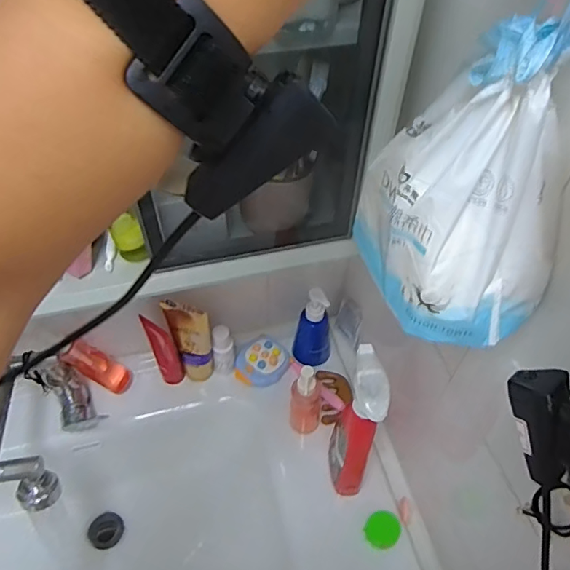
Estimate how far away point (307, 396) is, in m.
0.729
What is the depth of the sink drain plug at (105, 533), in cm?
82.1
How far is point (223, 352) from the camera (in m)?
0.798
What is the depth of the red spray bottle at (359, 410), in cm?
65.7
